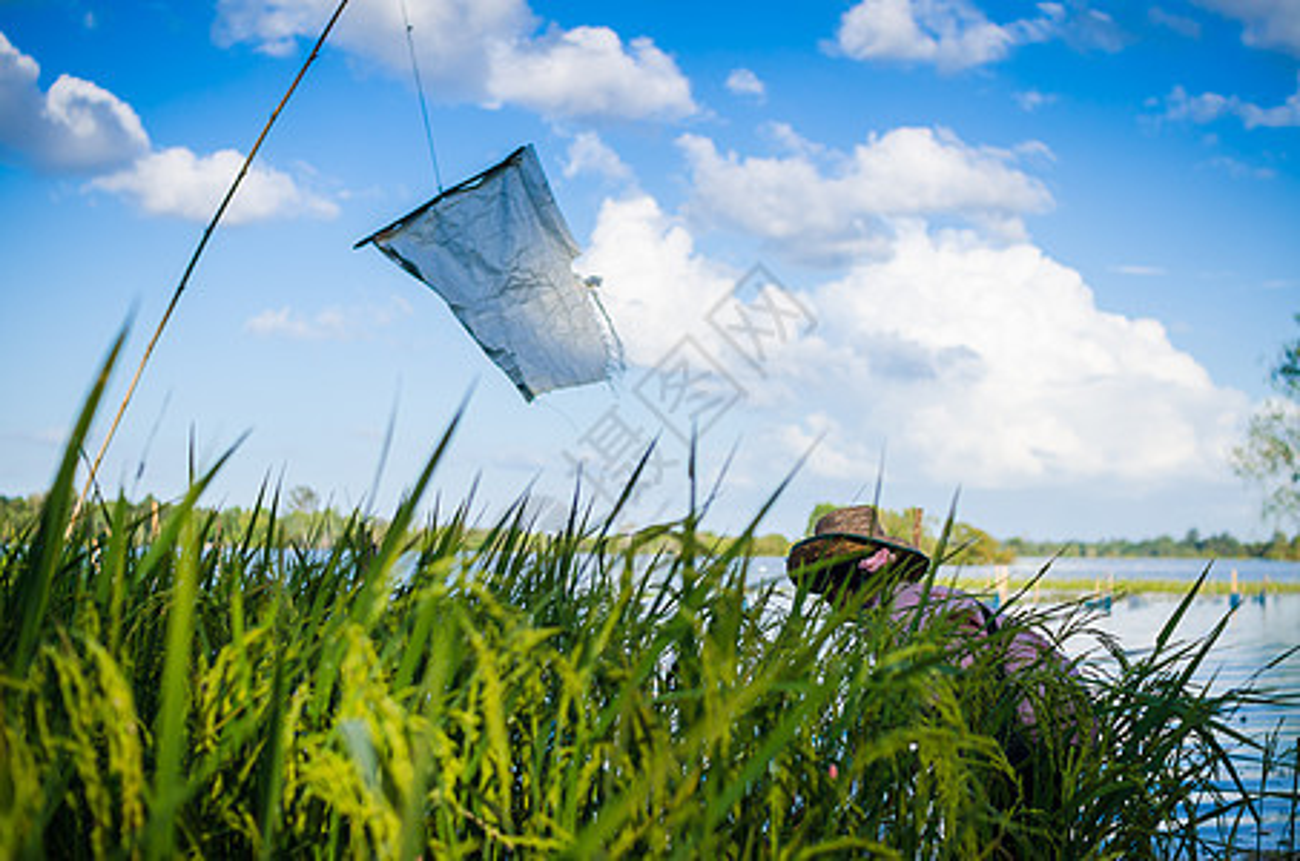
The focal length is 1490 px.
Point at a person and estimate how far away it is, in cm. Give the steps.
Pixel: (968, 618)
Opposite edges: (819, 520), (1074, 741)
Apparent span = √((1074 − 819)² + (741 − 520)²) = 337 px
True span ≈ 70.3 cm
Distance = focal length × true span ÷ apparent span = 1490 × 70.3 ÷ 337 = 310.8 cm
